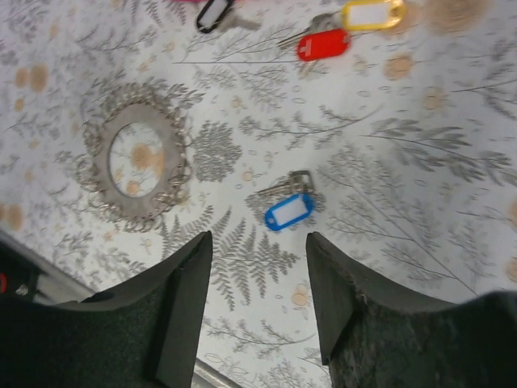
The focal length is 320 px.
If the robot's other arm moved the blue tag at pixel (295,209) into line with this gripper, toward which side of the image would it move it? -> left
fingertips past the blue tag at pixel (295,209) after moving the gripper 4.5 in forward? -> yep
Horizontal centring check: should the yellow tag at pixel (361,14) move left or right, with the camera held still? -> left
